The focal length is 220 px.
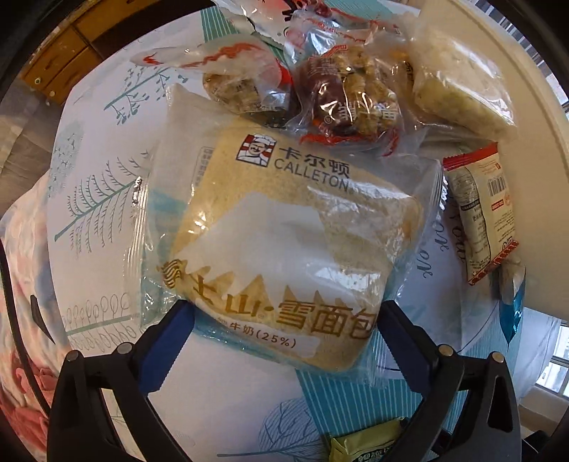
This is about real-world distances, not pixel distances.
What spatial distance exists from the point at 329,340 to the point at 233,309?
0.037 meters

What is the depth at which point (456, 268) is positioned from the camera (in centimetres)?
7.7

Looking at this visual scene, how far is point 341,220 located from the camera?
76 mm

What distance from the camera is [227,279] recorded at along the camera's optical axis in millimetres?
76

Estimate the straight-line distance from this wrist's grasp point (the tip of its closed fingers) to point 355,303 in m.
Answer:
0.064

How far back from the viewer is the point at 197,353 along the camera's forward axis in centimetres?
7.8

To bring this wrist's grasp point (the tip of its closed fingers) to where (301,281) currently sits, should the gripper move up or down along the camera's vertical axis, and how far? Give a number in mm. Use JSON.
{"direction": "up", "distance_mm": 21}

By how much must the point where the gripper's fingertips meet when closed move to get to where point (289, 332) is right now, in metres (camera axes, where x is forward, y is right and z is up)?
(-0.056, 0.003, 0.002)

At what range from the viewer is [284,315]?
0.244 feet

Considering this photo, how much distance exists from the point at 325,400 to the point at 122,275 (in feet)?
0.353

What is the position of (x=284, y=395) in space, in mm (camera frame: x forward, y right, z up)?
(76, 1, -65)

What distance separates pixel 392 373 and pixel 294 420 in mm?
49

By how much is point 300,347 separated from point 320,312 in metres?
0.016

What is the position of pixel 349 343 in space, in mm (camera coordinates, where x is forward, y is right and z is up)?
(74, 25, -39)

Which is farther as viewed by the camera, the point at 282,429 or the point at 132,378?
the point at 282,429

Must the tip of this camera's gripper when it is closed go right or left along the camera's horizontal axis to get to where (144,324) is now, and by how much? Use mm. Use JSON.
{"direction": "left", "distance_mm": 63}

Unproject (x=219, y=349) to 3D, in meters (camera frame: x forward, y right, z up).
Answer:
(0.078, -0.025, -0.044)

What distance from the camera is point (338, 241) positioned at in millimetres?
76

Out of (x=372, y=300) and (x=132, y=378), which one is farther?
(x=372, y=300)

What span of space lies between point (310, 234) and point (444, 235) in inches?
2.52

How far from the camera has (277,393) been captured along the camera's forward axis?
7.6 cm

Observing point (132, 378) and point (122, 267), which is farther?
point (122, 267)

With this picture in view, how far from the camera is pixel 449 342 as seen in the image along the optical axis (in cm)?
7.5

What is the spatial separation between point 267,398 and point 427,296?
82 millimetres

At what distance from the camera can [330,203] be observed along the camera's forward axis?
76 mm
